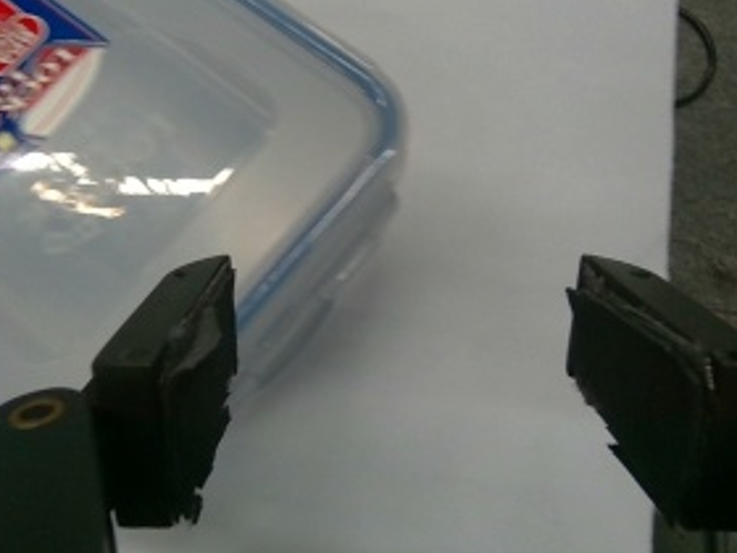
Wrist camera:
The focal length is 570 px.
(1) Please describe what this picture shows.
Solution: The picture shows two dark, worn gripper jaws above a white surface, with a transparent plastic container with blue edging and a red, white and blue label at the upper left.
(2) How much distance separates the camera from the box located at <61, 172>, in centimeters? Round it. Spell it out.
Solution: fourteen centimetres
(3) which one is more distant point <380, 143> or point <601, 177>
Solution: point <601, 177>
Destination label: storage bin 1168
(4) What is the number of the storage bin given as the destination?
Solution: Storage bin 1168
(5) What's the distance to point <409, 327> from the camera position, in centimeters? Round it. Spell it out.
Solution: nineteen centimetres
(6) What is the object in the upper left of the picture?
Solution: A clear plastic container
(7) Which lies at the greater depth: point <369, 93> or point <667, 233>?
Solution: point <667, 233>
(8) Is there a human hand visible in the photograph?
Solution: No, there is not.
